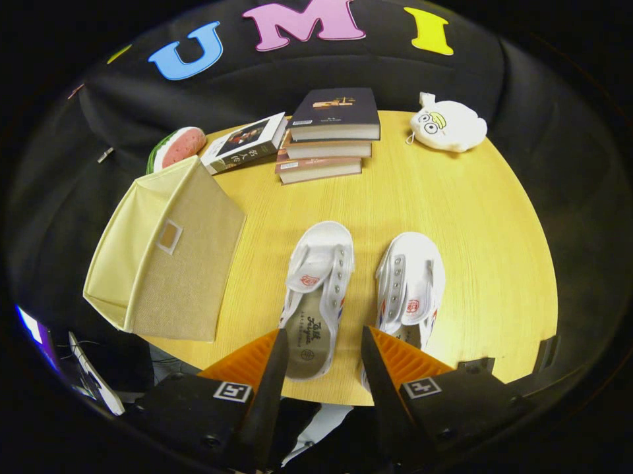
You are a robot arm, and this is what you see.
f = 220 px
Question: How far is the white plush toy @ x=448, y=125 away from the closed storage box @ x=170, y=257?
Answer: About 55.8 cm.

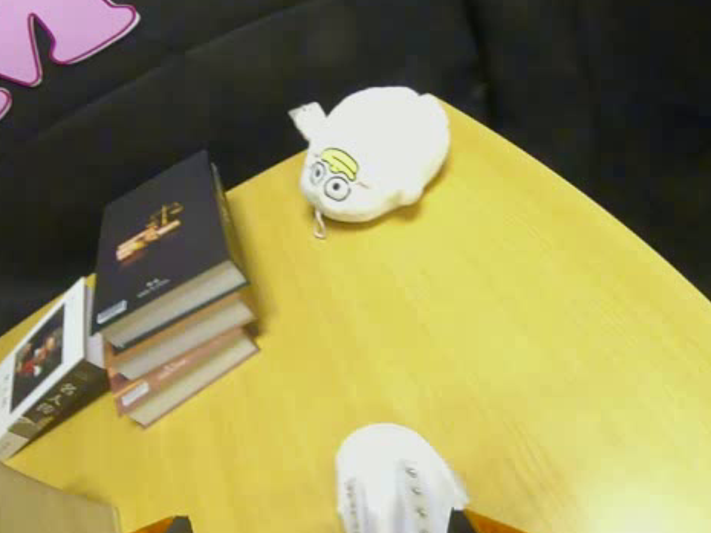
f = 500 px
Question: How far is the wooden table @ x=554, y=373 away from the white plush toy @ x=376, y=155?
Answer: About 30.7 cm.

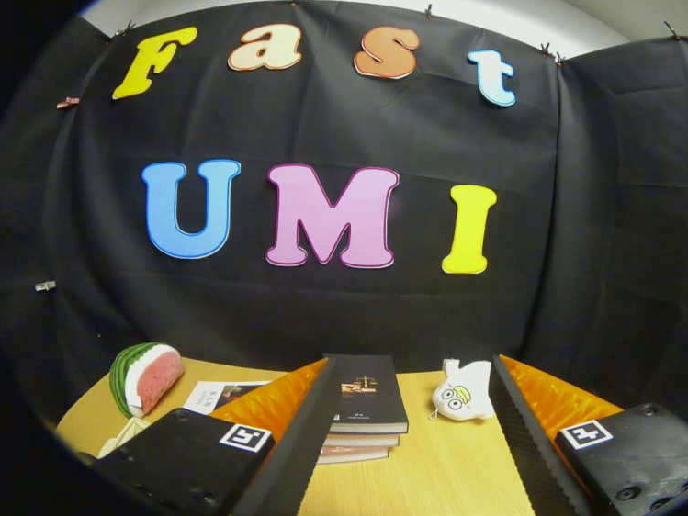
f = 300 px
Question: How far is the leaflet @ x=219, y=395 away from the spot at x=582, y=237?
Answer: About 123.4 cm.

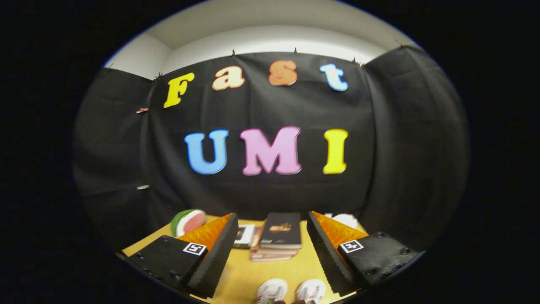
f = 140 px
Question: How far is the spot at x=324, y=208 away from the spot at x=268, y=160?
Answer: About 55.4 cm.

